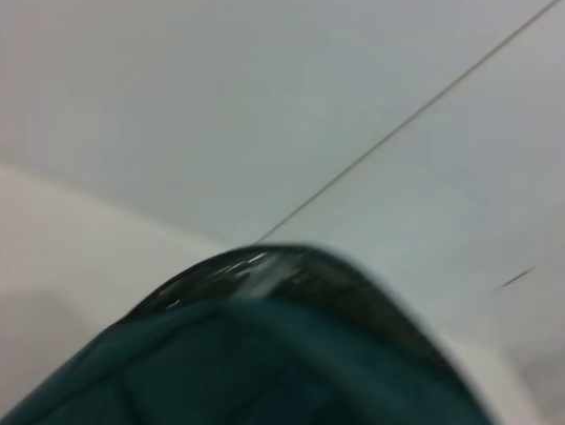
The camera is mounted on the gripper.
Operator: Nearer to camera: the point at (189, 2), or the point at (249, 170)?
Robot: The point at (189, 2).
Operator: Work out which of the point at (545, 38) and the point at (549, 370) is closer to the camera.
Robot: The point at (545, 38).
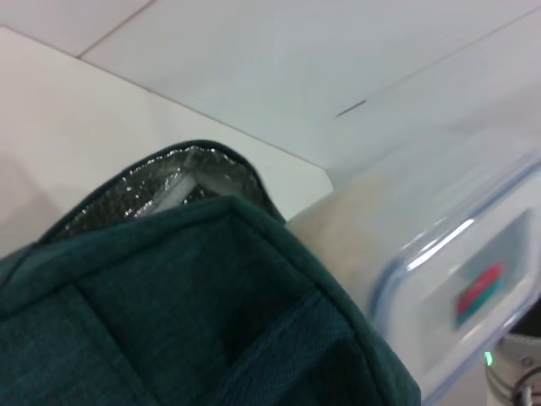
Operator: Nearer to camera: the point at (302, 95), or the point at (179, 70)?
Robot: The point at (179, 70).
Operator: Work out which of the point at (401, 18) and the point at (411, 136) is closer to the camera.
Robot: The point at (401, 18).
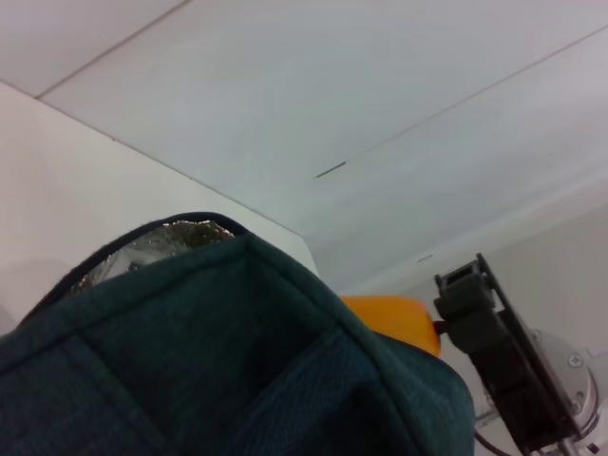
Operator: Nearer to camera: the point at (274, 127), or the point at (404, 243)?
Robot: The point at (274, 127).
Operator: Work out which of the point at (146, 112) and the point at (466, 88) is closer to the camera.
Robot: The point at (146, 112).
